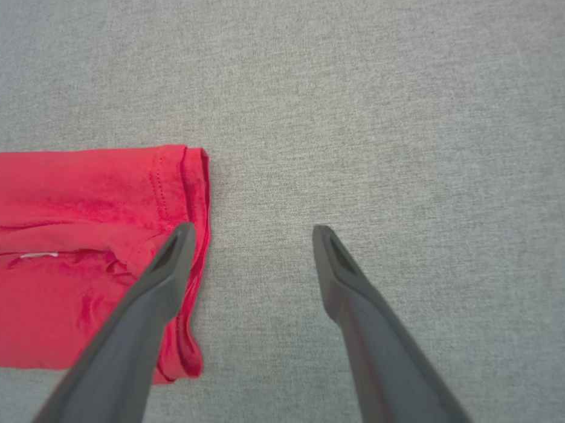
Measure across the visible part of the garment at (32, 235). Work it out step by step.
Actual span ≈ 12.7 cm
Endpoints: (32, 152), (32, 367)
Span in pixels = 367 − 152 = 215 px
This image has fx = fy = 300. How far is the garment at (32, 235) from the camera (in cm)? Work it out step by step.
Depth = focal length × actual span ÷ span in pixels = 300 × 12.7 ÷ 215 = 17.7 cm
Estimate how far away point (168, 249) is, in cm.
9.1
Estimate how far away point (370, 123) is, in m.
0.16
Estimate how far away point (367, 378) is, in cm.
6.1
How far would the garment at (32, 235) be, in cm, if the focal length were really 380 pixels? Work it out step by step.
Depth = focal length × actual span ÷ span in pixels = 380 × 12.7 ÷ 215 = 22.4 cm
